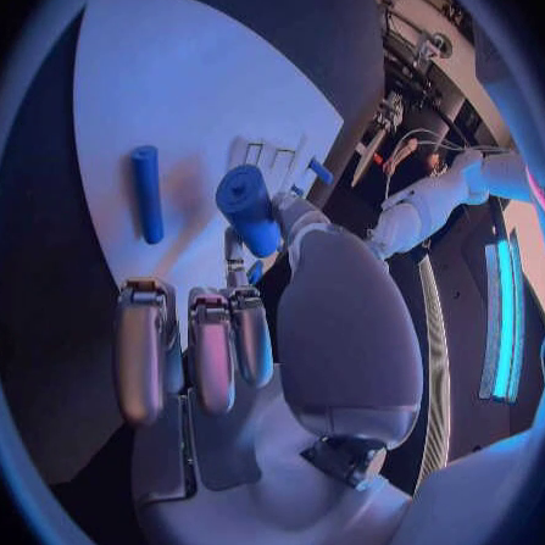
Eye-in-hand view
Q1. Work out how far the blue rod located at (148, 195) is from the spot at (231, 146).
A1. Around 7.8 cm

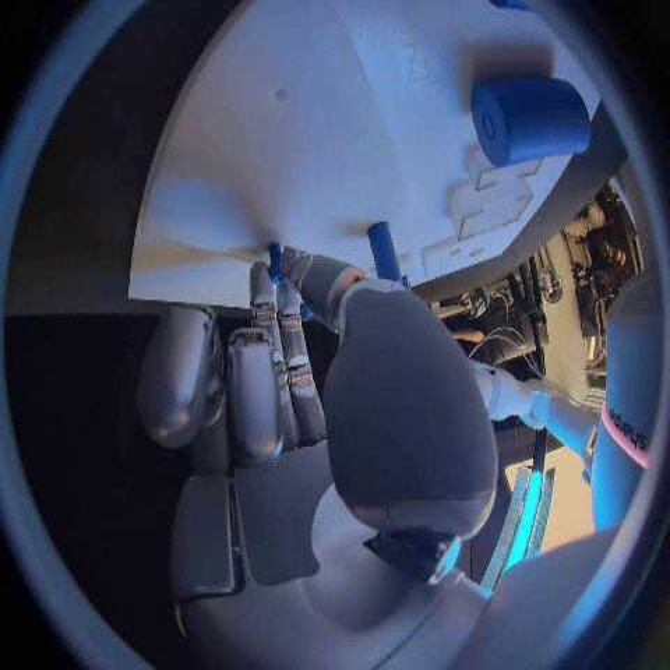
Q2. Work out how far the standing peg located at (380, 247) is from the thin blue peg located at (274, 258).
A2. Around 7.5 cm

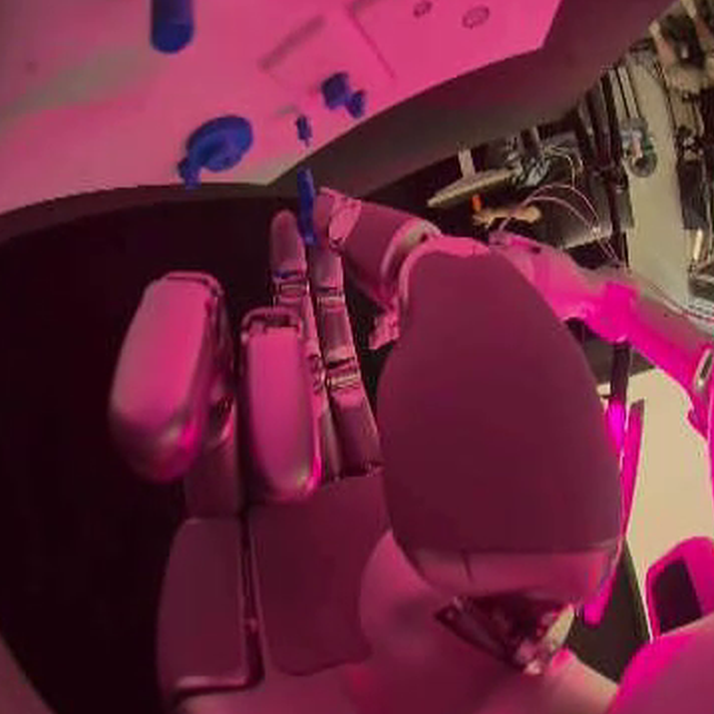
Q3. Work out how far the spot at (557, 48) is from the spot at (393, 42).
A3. Around 21.7 cm

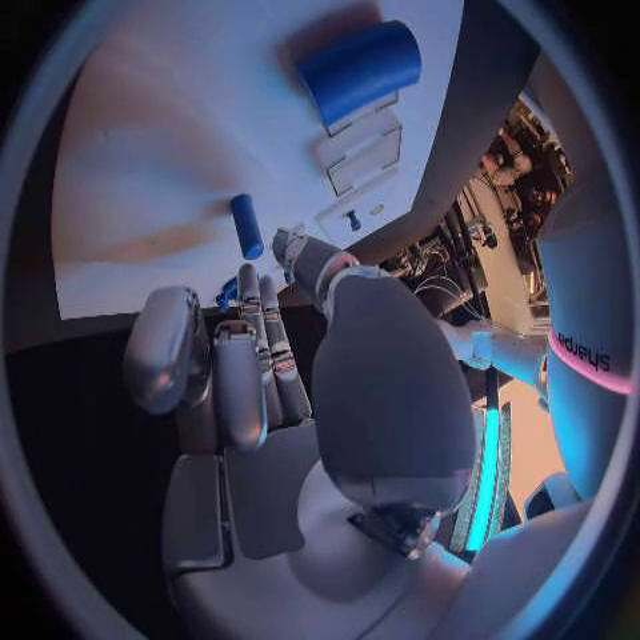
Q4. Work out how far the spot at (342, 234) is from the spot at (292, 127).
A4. Around 19.1 cm

